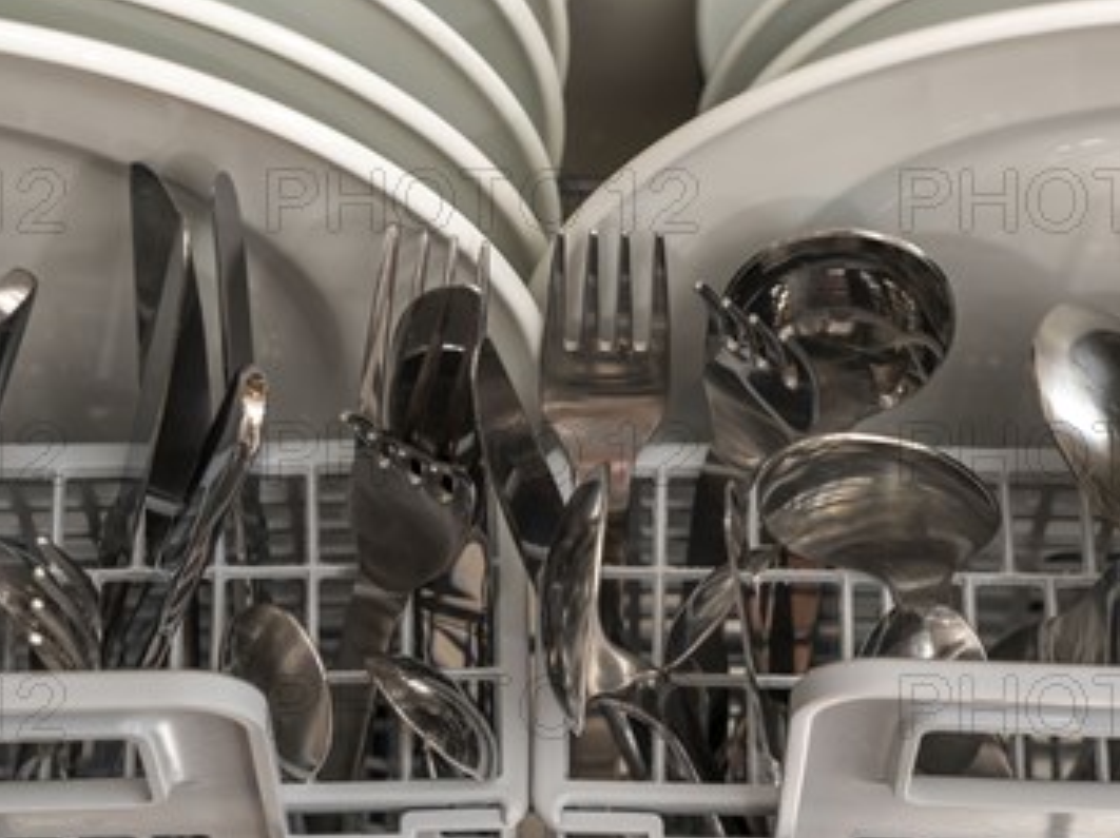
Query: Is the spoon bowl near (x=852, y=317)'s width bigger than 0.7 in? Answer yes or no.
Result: yes
